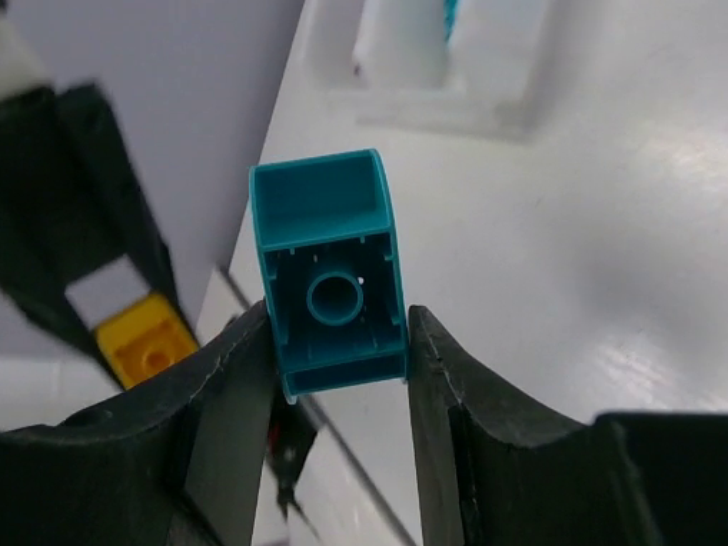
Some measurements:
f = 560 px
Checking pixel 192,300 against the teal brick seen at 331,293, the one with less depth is the teal brick seen at 331,293.
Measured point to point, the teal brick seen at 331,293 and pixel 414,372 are 2.9 cm apart.
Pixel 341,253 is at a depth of 13.3 cm.
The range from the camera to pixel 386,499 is 48.2 cm.
